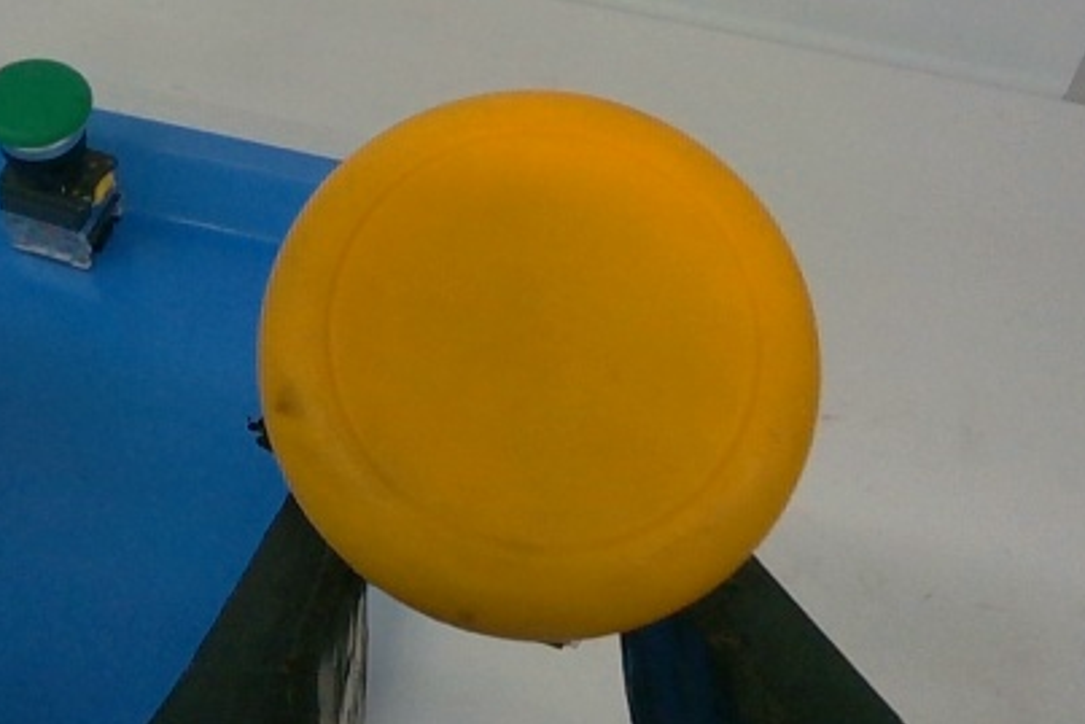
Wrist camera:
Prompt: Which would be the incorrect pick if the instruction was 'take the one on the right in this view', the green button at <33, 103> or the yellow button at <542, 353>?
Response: the green button

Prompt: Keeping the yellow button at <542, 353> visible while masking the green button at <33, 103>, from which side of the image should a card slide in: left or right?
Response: left

